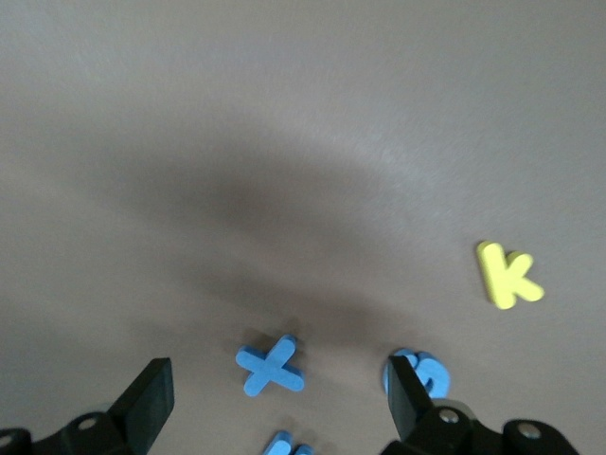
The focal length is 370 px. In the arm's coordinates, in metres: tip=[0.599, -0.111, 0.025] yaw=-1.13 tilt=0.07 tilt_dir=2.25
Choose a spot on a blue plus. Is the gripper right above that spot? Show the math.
Blue plus: at (268, 367)
Spot straight below the gripper: (285, 342)
Error right in the image ~ -0.010 m
Error up in the image ~ -0.013 m
Image right, in the arm's axes = (cos(yaw), sin(yaw)) = (cos(-1.13), sin(-1.13)) = (0.427, -0.904)
Image up, in the arm's axes = (-sin(yaw), cos(yaw)) = (0.904, 0.427)
Move = error right * image right + error up * image up = -0.010 * (0.427, -0.904) + (-0.013) * (0.904, 0.427) = (-0.016, 0.003) m
Target = tip + move = (0.599, -0.111) + (-0.016, 0.003) = (0.583, -0.108) m
Length of the move = sqrt((-0.016)**2 + 0.003**2) = 0.016 m
Lined up (within 0.02 m)? 0.016 < 0.02, so yes
